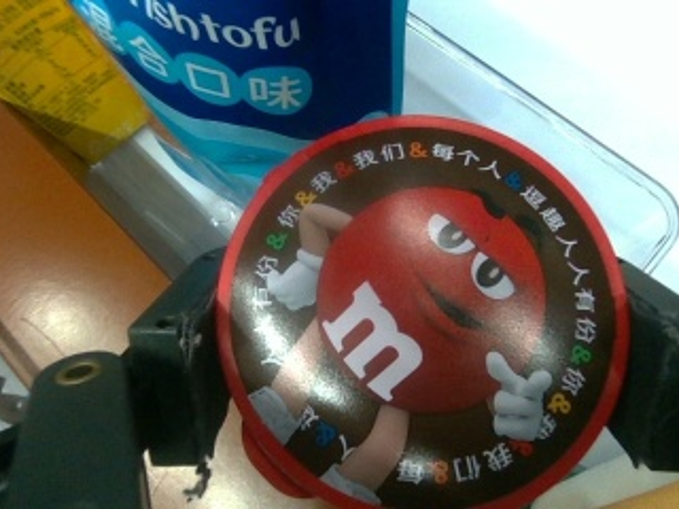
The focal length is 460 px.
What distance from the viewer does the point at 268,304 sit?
7.7cm

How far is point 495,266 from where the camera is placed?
0.076 meters

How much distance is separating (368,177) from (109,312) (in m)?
0.093

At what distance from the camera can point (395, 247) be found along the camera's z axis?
78 millimetres

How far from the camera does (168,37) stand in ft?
0.300

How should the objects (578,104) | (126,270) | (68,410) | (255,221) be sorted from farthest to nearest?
(578,104)
(126,270)
(255,221)
(68,410)

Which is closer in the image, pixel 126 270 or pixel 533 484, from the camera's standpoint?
pixel 533 484

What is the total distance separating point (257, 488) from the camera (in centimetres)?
11.4

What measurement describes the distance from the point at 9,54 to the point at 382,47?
0.136 meters

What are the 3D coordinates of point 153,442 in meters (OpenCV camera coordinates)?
(-0.029, 0.030, 0.074)

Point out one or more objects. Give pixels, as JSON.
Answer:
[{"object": "clear tray", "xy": [588, 160]}]

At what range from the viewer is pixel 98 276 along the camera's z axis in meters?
0.137

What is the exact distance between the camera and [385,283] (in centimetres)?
7.7

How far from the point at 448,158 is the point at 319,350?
40mm

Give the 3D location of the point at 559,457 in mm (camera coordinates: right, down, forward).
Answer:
(34, 31, 69)

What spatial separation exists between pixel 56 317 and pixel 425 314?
11.2cm

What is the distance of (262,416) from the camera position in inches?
2.88

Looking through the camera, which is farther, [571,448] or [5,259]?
[5,259]
